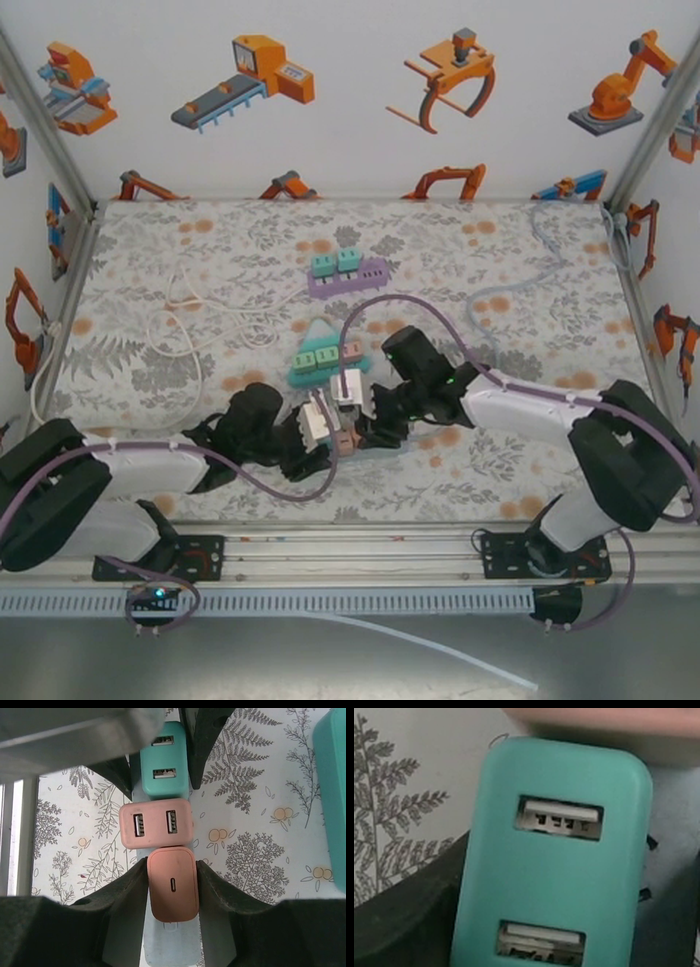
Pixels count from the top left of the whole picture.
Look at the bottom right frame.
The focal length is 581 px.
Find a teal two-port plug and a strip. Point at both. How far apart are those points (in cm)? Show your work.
Teal two-port plug: at (557, 878), depth ≈ 8.2 cm
Strip: at (677, 834), depth ≈ 12.1 cm
Gap in the image plane ≈ 2.3 cm
Depth gap = 12.1 − 8.2 = 3.9 cm
Straight-line distance = √(gap in the image plane² + depth gap²) = √(2.3² + 3.9²) = 4.5 cm
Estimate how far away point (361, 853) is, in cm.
15.7
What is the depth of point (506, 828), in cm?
8.3
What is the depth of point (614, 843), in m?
0.08
